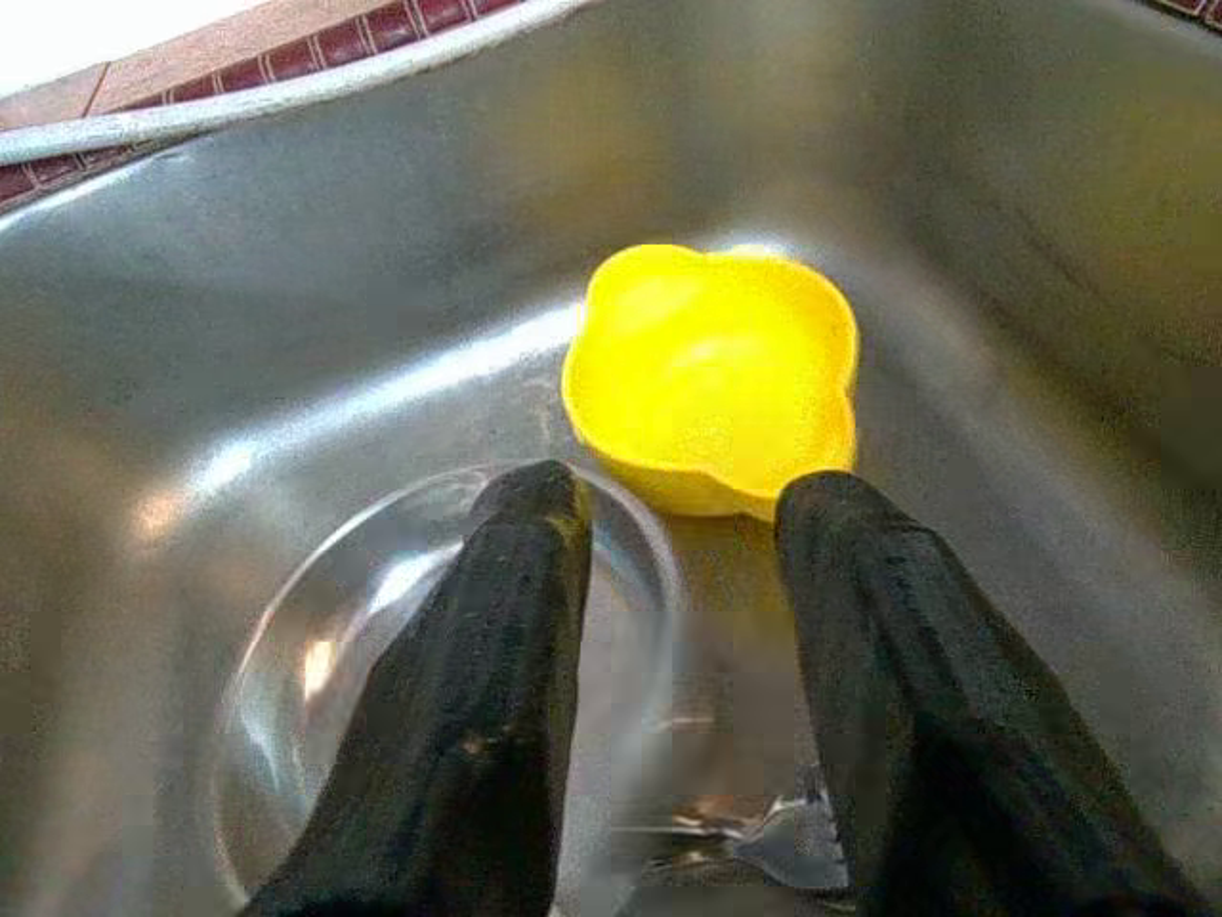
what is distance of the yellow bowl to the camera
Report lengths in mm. 302
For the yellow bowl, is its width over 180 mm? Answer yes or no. No
